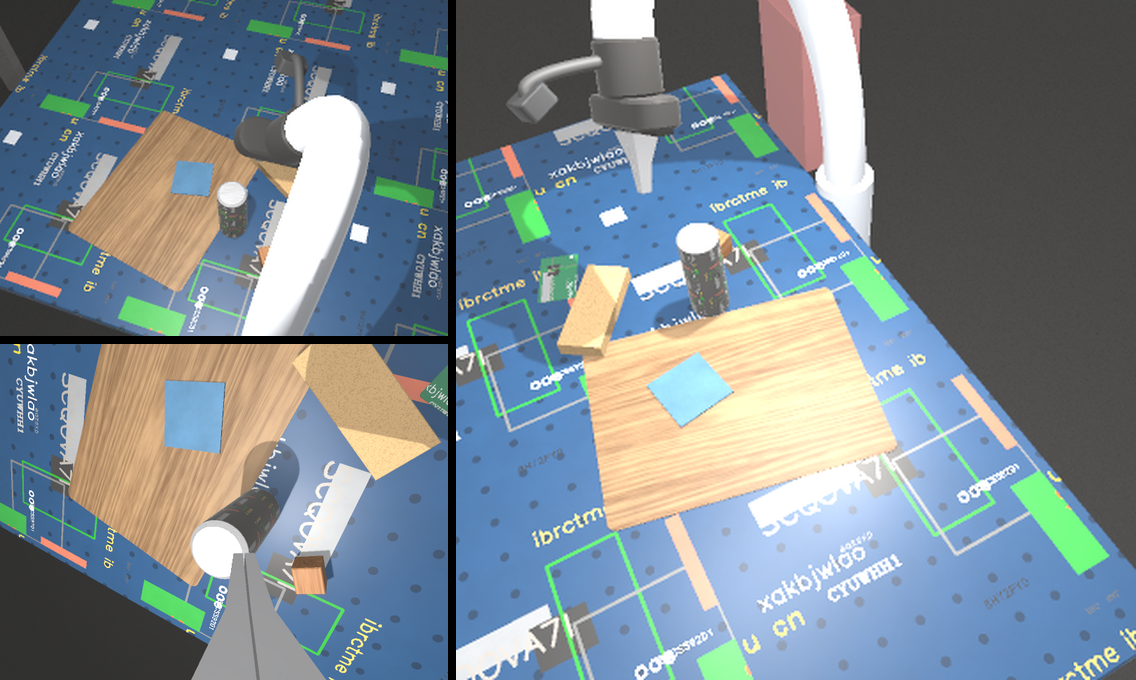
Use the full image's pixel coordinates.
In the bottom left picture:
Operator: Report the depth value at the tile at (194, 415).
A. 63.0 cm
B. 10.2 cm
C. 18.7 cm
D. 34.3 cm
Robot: D. 34.3 cm
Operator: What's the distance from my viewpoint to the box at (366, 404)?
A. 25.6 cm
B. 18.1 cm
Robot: A. 25.6 cm
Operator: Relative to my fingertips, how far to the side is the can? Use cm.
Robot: left 0.2 cm
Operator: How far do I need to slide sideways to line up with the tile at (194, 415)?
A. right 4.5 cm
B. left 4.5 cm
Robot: B. left 4.5 cm
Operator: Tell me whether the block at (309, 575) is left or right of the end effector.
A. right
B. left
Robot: A. right
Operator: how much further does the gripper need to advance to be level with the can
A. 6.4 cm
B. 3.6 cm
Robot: A. 6.4 cm
